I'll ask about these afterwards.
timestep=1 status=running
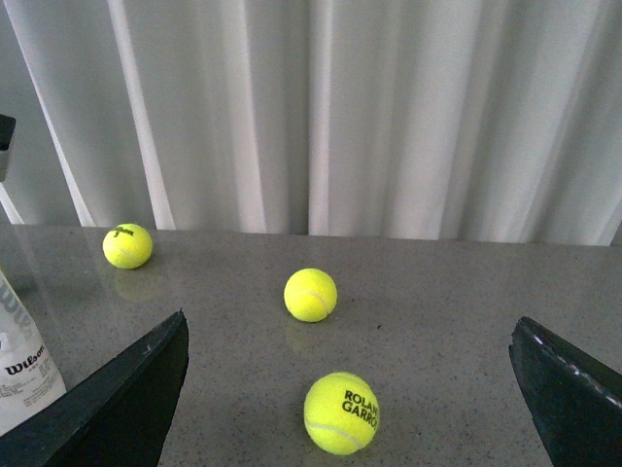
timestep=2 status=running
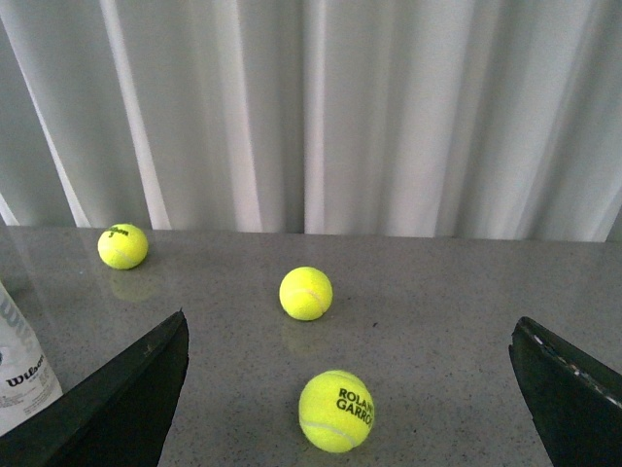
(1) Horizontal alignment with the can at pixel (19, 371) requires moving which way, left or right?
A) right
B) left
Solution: B
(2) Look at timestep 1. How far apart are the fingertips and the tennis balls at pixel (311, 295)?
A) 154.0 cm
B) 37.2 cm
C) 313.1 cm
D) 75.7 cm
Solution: B
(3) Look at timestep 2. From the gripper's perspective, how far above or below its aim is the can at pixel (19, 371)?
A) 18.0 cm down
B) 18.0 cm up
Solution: A
